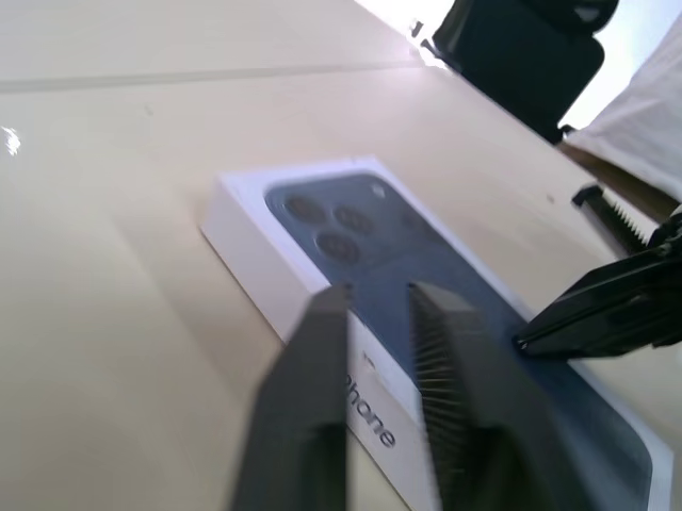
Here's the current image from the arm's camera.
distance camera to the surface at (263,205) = 0.154 m
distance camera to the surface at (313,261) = 0.143 m
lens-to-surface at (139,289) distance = 0.145 m
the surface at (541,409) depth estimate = 0.064 m
